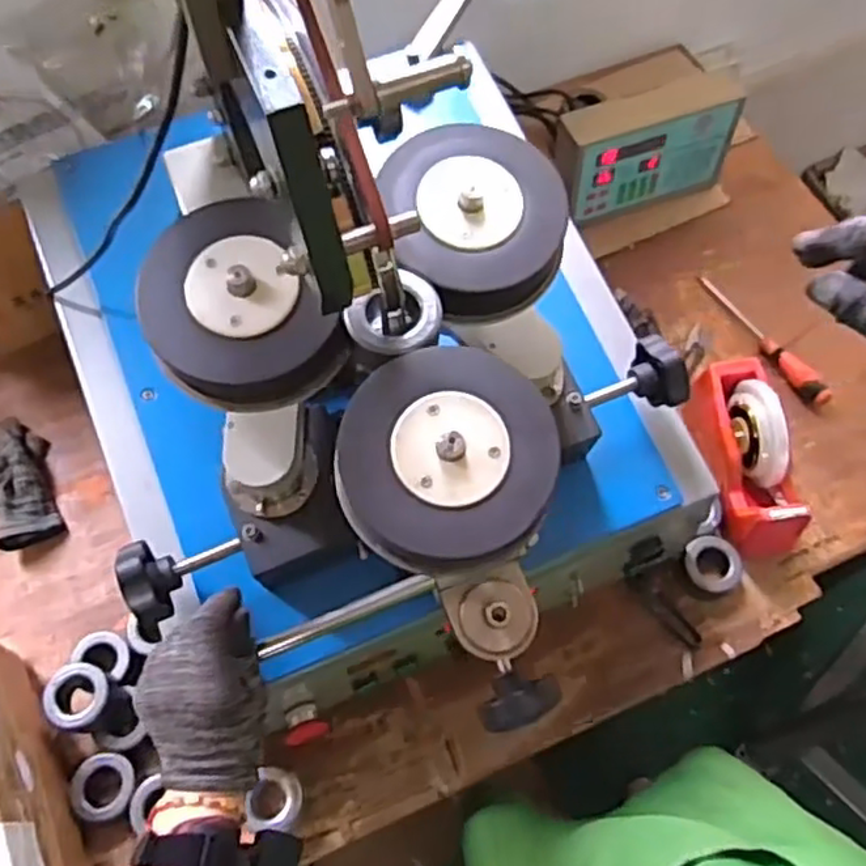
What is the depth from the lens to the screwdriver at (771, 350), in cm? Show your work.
Edge pixels: (703, 276), (821, 405)
Real span across the line of sight ≈ 21.7 cm
Apparent span = sqrt((821 - 703)^2 + (405 - 276)^2) = 175 px
Focal length ≈ 800 px
Distance from the camera = focal length * real span / apparent span = 800 * 21.7 / 175 = 99.2 cm
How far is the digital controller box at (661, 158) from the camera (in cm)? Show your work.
Edge pixels: (554, 161), (744, 105)
Real span across the line of sight ≈ 25.7 cm
Apparent span = sqrt((744 - 554)^2 + (161 - 105)^2) = 198 px
Distance from the camera = focal length * real span / apparent span = 800 * 25.7 / 198 = 103.8 cm
